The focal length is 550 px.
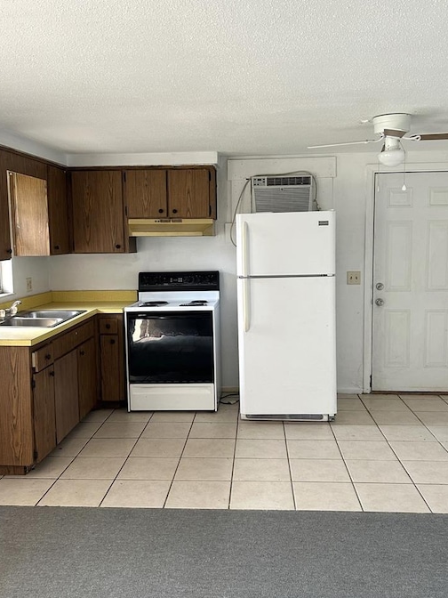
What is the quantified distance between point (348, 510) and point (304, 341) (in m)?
1.51

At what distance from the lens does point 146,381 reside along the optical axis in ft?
14.9

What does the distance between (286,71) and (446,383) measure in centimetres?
357

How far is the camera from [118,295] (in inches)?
201

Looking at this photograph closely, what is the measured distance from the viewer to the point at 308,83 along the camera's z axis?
2.54m

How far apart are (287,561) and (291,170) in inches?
131

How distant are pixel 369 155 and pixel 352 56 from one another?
8.99 ft

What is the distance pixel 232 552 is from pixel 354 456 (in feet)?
4.42

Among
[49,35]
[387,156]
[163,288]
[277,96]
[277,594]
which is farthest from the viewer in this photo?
[163,288]

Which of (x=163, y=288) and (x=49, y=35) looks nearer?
(x=49, y=35)

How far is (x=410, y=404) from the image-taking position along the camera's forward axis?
15.5ft

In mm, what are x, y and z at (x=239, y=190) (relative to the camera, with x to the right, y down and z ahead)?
(138, -963, 4940)

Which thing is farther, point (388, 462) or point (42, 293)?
point (42, 293)

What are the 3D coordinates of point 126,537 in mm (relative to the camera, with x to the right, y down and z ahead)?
(-476, 1167, 2716)

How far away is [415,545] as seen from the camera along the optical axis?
2642mm

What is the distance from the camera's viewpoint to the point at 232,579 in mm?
2390

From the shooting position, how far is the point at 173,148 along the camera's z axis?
439cm

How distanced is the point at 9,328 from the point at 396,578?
8.83 feet

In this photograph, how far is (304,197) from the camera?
471 centimetres

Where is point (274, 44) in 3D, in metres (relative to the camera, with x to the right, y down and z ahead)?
(0.18, -0.93, 2.02)

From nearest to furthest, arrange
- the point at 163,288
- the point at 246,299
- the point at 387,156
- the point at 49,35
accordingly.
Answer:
the point at 49,35, the point at 387,156, the point at 246,299, the point at 163,288

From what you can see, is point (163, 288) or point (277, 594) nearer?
point (277, 594)

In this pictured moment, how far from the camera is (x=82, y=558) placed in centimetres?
256
